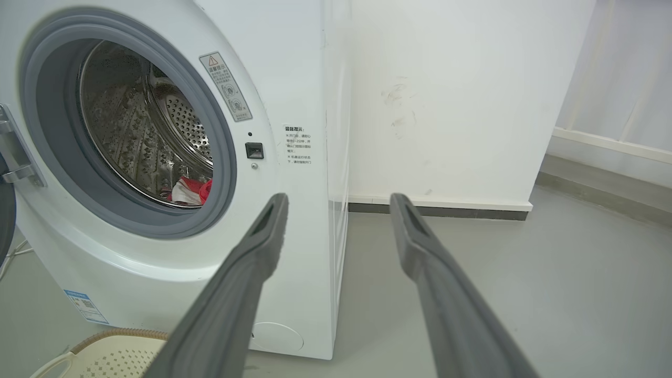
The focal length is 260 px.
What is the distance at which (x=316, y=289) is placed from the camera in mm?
432

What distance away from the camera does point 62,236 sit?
1.481 feet

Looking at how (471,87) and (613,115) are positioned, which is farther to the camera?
(613,115)

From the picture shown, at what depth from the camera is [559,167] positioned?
1.250 meters

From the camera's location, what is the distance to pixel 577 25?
674mm

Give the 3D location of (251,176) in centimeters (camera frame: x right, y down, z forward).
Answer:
(-11.6, -1.3, 36.3)

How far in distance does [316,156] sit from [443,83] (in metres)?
0.671

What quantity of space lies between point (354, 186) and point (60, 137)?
816mm

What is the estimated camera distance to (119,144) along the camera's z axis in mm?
563

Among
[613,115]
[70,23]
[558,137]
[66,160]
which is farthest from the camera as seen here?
[558,137]

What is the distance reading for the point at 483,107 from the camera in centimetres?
81.2

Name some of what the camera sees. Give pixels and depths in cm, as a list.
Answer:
- white wall (446, 105): 82.9 cm

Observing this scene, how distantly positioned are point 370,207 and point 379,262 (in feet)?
0.923

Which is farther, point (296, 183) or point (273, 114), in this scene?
point (296, 183)

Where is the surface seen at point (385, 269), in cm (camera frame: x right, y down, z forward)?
(15.8, 25.9, 79.4)

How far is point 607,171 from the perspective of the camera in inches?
47.09

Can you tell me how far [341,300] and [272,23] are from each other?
658mm

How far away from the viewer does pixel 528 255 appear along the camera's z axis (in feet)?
2.688
